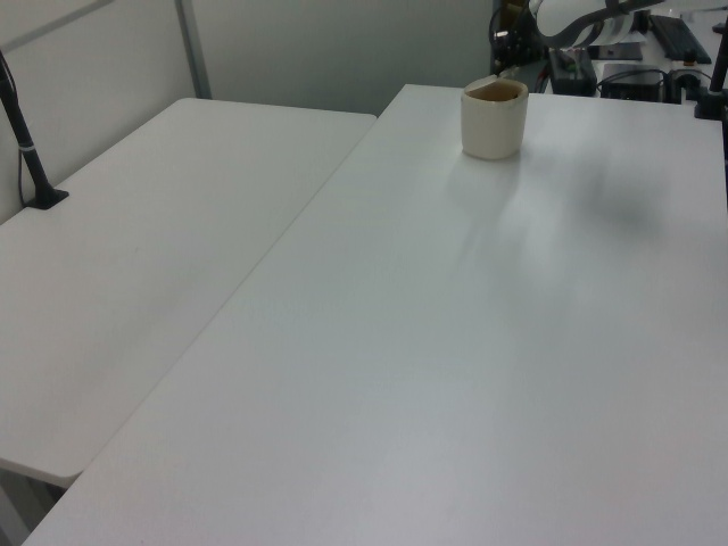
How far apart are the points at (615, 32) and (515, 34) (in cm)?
22.7
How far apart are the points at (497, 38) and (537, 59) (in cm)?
10.6
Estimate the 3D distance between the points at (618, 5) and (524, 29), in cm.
28.4
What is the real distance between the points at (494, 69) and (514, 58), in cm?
5.6
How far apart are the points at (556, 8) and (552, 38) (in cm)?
4.7
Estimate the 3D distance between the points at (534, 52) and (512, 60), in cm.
4.5
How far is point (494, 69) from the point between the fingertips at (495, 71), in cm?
1.6
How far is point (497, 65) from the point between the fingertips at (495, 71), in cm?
2.9
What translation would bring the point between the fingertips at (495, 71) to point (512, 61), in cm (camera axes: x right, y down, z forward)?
2.6, -0.5, -4.7
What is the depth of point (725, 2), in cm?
100.9
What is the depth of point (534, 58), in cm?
142.8
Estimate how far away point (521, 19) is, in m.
1.34
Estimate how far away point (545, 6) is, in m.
1.16
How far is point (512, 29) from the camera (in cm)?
136.8
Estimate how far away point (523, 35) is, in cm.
134.6
